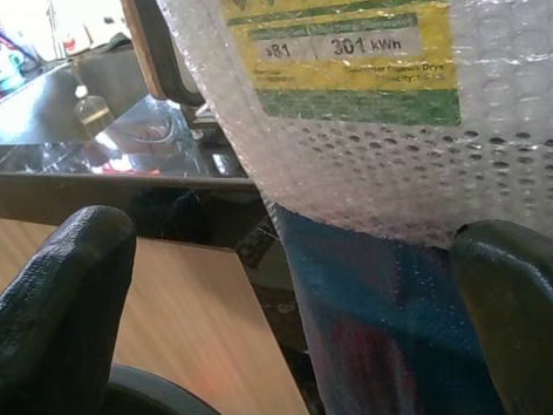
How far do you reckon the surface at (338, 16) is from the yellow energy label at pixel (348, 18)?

3 millimetres

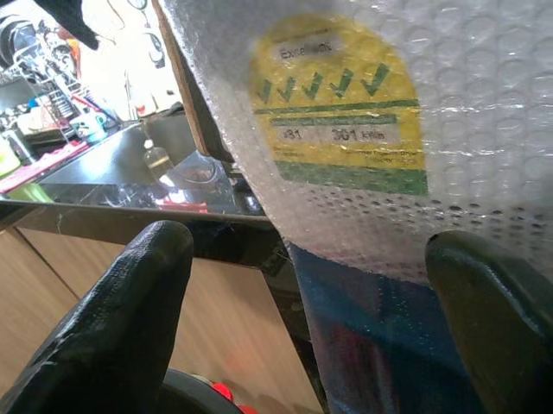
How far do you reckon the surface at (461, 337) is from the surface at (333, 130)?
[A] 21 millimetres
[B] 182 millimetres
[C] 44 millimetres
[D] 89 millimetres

D

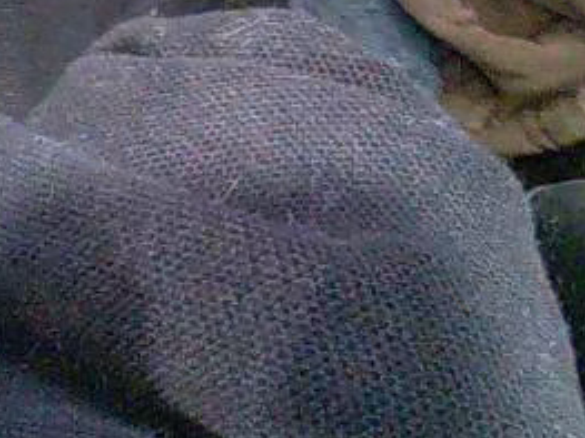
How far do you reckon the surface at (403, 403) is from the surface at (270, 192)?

24 millimetres

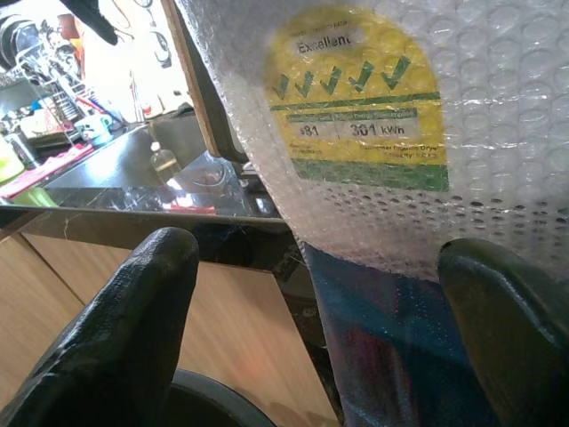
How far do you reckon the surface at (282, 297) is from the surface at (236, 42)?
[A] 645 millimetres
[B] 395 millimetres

B

